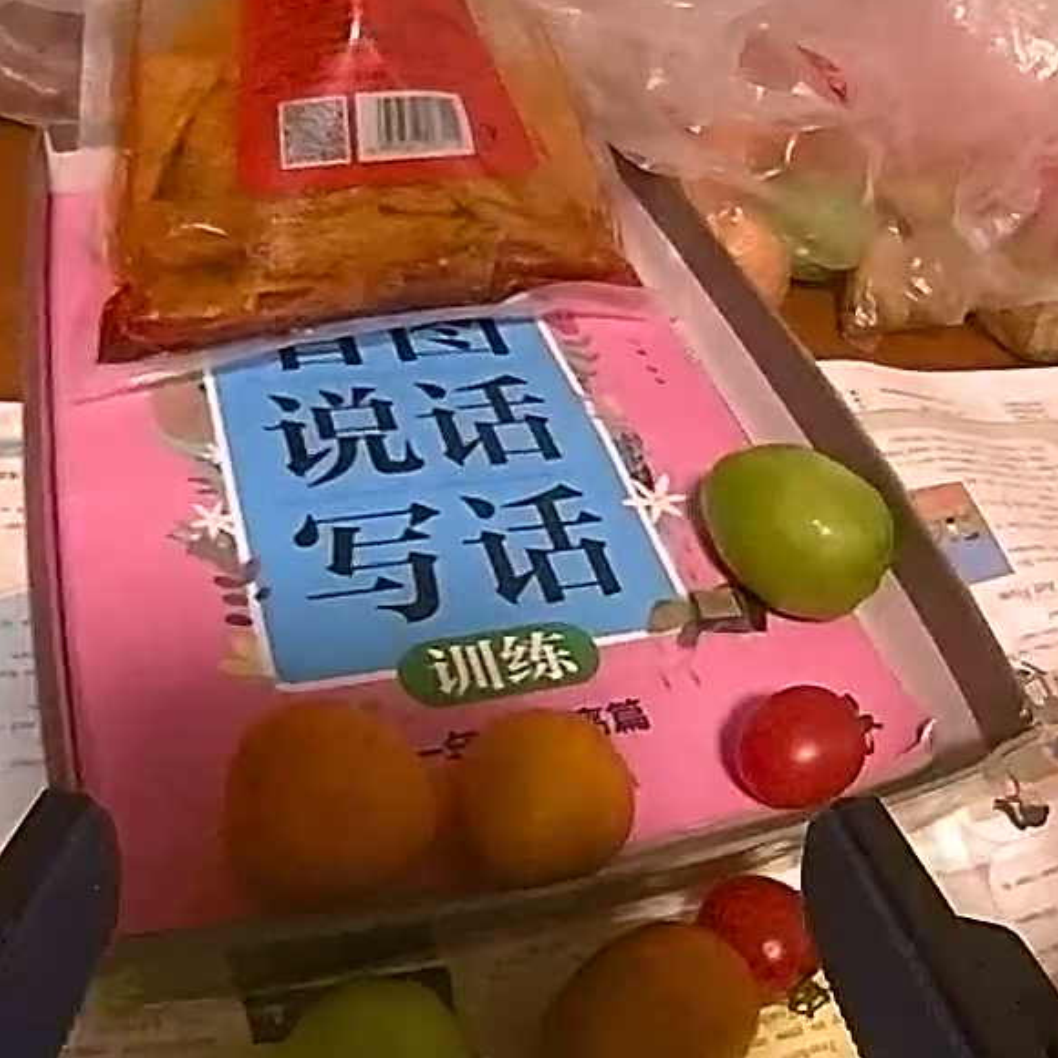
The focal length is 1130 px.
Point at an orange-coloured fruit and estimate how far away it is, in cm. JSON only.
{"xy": [327, 799], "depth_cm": 20.3}
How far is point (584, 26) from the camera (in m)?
0.36
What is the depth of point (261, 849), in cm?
20.3
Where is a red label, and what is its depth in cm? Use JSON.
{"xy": [367, 68], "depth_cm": 31.7}
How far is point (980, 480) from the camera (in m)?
0.36
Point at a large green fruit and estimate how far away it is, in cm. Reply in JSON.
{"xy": [783, 511], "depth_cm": 28.4}
